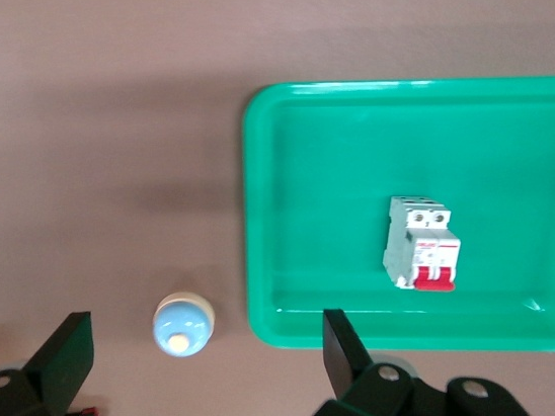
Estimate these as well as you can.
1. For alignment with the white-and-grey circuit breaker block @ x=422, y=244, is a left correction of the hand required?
no
